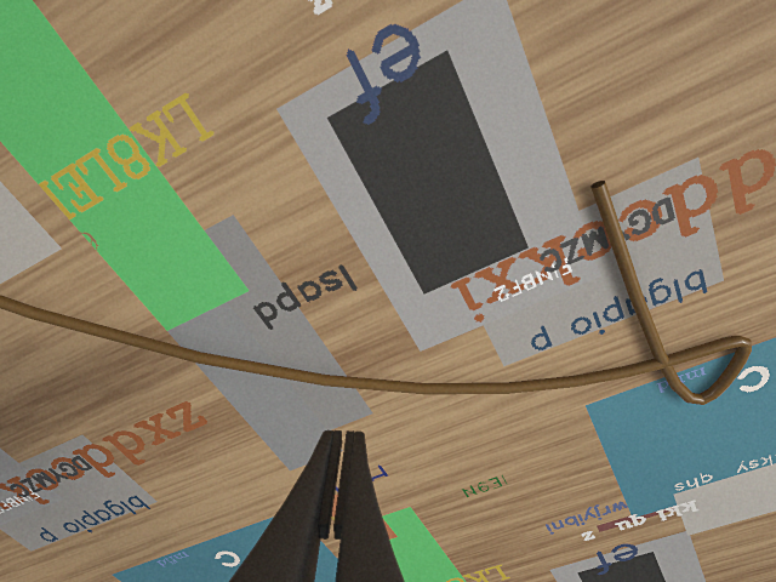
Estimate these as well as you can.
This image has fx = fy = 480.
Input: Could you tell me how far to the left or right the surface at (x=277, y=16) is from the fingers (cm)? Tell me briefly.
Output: Roughly 1.9 cm left for the surface at (x=277, y=16).
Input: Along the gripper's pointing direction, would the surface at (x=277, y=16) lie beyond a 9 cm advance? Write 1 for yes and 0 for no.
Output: 0
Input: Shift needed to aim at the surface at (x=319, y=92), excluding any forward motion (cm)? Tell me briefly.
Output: Go 0.9 cm left and 7.5 cm up.
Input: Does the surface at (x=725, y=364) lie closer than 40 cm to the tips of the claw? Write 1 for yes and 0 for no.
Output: 1
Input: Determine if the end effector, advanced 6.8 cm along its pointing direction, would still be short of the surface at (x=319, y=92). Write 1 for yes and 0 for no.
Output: 0
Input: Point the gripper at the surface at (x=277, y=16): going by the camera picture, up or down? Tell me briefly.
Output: In the picture, up.
